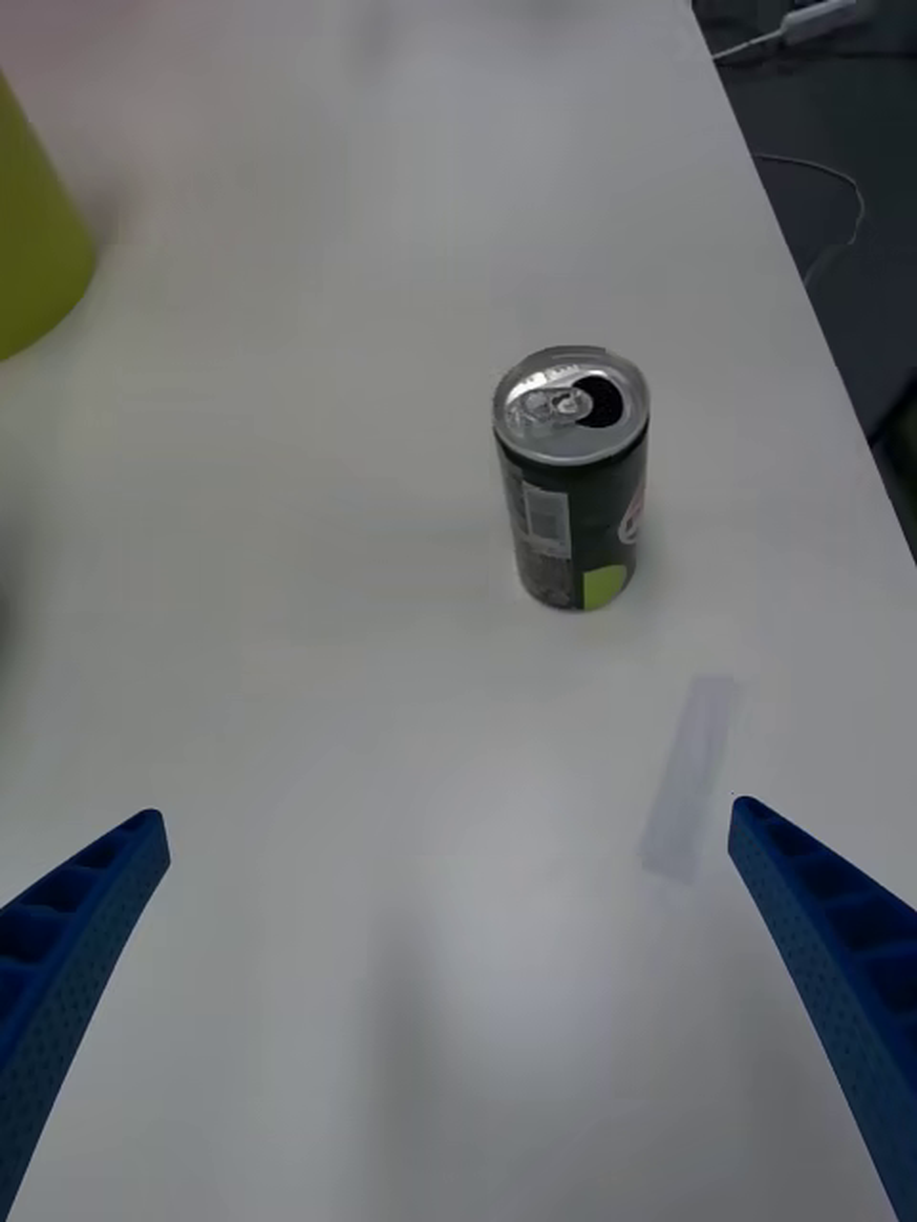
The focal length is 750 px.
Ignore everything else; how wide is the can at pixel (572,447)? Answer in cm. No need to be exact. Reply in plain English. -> The physical width of the can at pixel (572,447) comes out to 5 cm.
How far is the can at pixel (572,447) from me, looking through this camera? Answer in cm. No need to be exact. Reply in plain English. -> The can at pixel (572,447) is at a depth of 24 cm.
